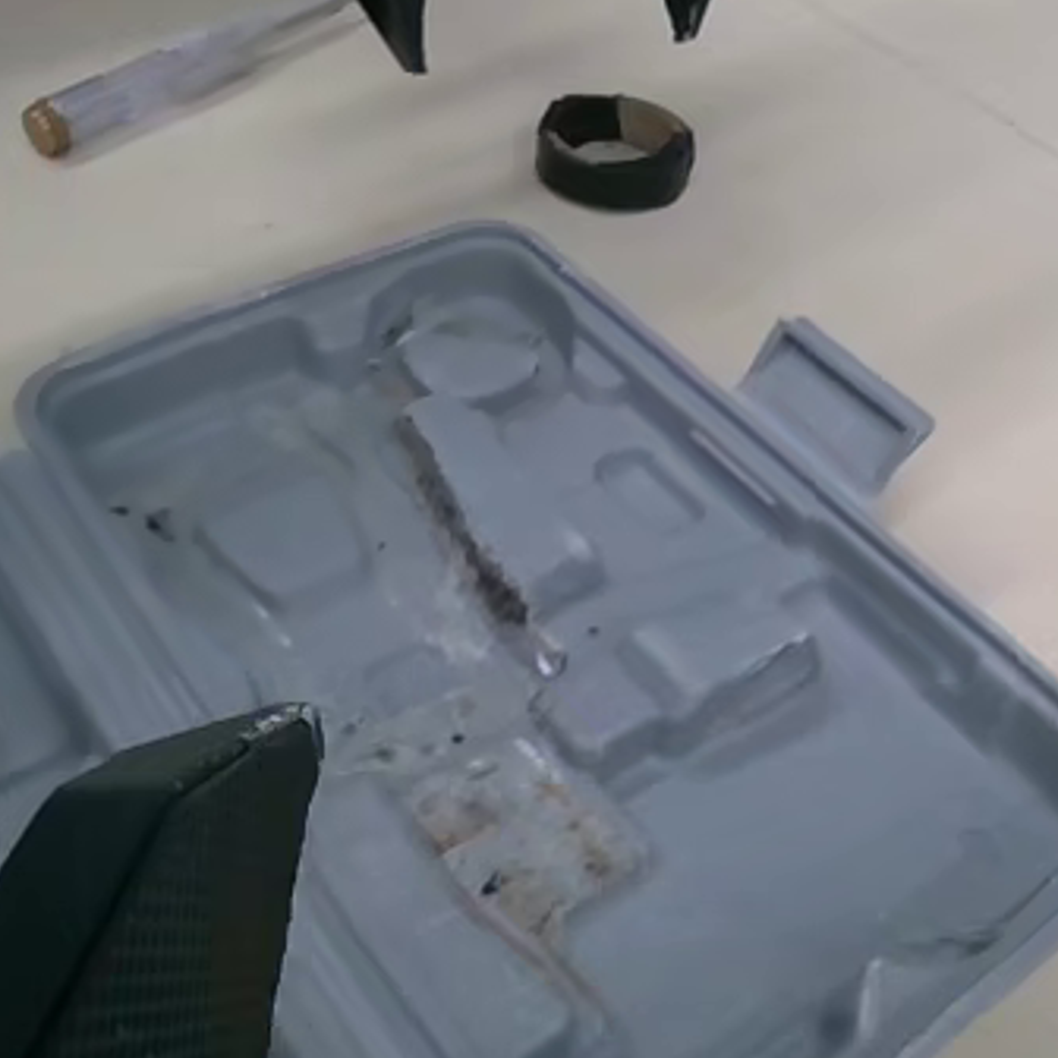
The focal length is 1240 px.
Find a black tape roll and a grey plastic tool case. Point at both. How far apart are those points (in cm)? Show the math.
Black tape roll: at (609, 149), depth ≈ 35.1 cm
Grey plastic tool case: at (700, 810), depth ≈ 20.4 cm
Offset across the image ≈ 16.8 cm
Depth offset = 35.1 - 20.4 = 14.7 cm
Total distance = √(offset across the image² + depth offset²) = √(16.8² + 14.7²) = 22.3 cm
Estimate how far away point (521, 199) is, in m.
0.331
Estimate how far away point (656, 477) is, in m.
0.250
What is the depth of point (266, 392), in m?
0.262
